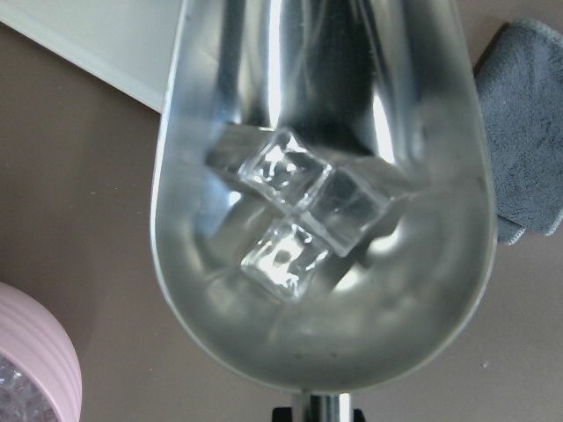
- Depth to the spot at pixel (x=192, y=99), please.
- Approximately 13.4 cm.
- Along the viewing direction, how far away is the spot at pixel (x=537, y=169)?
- About 30.3 cm from the camera.
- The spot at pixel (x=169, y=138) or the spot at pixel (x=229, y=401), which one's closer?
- The nearer one is the spot at pixel (x=169, y=138).
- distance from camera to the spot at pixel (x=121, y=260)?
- 31.9 cm, roughly.
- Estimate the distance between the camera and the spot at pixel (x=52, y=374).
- The camera is 26.0 cm from the spot at pixel (x=52, y=374).
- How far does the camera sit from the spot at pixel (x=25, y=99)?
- I'd say 27.3 cm.
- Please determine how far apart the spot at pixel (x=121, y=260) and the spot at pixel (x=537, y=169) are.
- Roughly 32.5 cm in a straight line.
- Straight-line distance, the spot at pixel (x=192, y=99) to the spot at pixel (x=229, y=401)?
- Roughly 32.2 cm.
